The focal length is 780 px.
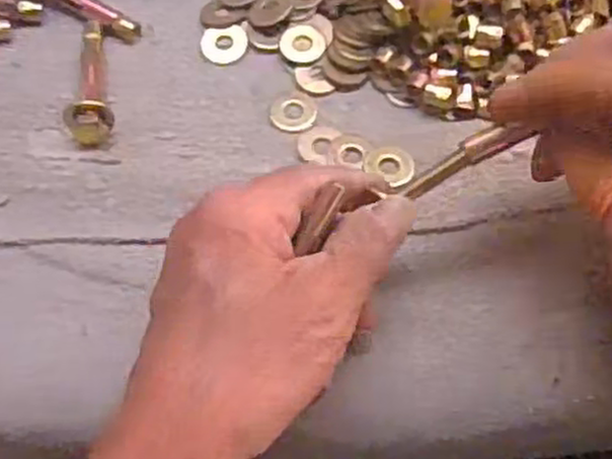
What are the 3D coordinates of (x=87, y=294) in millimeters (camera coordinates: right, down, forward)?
(-84, 25, 297)

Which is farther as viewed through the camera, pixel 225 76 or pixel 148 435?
pixel 225 76

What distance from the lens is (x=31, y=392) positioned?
0.286m

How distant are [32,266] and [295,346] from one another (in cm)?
12.6

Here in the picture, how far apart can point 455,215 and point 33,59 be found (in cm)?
20.1

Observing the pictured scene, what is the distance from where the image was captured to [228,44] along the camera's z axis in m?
0.355

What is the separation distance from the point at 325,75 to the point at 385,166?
0.054 m

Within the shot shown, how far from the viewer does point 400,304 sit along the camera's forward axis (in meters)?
0.296

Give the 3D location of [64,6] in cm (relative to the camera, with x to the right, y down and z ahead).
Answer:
(-11.3, -10.4, 36.1)

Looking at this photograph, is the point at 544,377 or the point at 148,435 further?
the point at 544,377

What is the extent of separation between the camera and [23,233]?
12.01 inches

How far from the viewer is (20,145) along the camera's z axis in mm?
330

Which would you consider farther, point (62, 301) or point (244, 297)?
point (62, 301)

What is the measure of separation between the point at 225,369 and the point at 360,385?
3.39 inches

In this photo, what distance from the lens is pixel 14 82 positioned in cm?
34.5

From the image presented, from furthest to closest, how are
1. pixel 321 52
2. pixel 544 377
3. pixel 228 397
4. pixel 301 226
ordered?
1. pixel 321 52
2. pixel 544 377
3. pixel 301 226
4. pixel 228 397

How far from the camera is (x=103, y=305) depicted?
0.297 metres

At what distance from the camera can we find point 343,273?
24.2 centimetres

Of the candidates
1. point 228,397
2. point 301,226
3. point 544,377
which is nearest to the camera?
point 228,397

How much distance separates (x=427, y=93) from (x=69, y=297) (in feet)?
0.549

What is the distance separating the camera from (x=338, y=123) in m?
0.335

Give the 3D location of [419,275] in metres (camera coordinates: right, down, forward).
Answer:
(0.044, 0.018, 0.301)

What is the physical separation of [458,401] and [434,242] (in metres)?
0.062
